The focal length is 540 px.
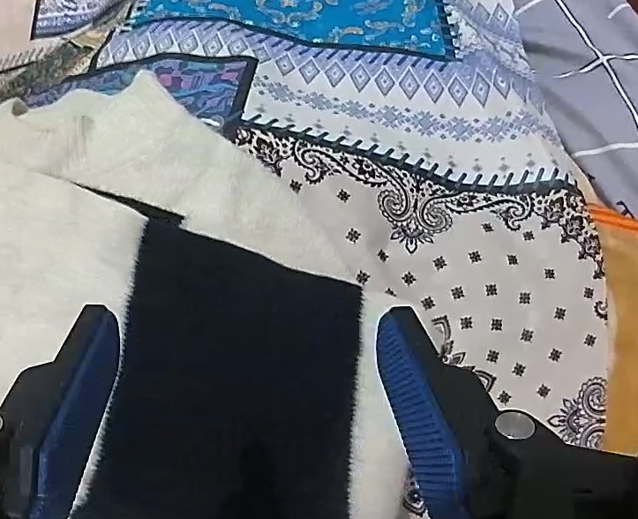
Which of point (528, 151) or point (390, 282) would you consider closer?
point (390, 282)

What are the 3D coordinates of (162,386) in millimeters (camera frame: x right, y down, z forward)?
(-60, 51, 206)

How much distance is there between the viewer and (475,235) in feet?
0.991

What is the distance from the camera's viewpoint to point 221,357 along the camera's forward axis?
0.218m

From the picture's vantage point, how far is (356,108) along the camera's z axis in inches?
13.61

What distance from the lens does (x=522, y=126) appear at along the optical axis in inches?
13.17

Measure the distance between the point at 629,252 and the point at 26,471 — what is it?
0.328m

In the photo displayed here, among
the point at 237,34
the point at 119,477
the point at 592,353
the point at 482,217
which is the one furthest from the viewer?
the point at 237,34

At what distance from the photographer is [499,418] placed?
3.28 inches

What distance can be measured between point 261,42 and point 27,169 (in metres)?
0.189

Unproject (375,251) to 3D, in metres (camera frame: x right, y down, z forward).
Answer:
(0.030, -0.004, 0.291)

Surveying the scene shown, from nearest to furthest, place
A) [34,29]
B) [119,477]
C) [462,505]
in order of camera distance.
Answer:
1. [462,505]
2. [119,477]
3. [34,29]

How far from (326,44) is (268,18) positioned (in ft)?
0.163

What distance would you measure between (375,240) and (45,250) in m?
0.168

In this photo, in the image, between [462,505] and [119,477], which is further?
[119,477]

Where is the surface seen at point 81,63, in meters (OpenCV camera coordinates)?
(-0.180, -0.148, 0.368)

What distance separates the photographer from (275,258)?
0.266 meters

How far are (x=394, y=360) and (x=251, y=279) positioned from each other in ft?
0.439

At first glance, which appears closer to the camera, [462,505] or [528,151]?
[462,505]

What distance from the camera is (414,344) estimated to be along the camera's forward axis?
0.106m

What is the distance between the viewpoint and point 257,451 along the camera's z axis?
202 mm

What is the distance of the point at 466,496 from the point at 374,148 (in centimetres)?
26.5

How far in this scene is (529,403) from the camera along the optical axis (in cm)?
26.9
